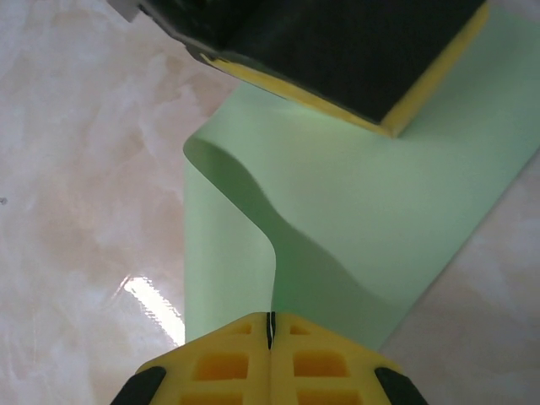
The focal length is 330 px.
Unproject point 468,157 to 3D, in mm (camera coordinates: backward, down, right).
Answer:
(-107, -16, 64)

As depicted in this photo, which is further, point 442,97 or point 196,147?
point 196,147

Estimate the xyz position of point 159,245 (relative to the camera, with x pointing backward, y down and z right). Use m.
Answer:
(-0.129, 0.015, -0.043)

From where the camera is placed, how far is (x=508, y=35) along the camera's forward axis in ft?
0.36

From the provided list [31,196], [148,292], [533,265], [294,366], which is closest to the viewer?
[294,366]

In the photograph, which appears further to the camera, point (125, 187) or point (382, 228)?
point (125, 187)

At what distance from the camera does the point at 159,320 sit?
124 mm

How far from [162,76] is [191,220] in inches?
2.59

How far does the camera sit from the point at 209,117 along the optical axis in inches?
5.25

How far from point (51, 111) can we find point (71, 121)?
0.01m

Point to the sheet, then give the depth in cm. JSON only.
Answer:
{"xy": [380, 202], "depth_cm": 11.1}

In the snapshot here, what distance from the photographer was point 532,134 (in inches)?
4.06

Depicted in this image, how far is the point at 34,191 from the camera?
0.15 meters

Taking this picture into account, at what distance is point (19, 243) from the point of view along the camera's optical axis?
0.15 m

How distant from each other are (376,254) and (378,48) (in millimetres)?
66

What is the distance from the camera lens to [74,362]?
0.424ft

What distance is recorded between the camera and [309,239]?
0.11m

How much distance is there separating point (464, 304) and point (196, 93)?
4.86 inches
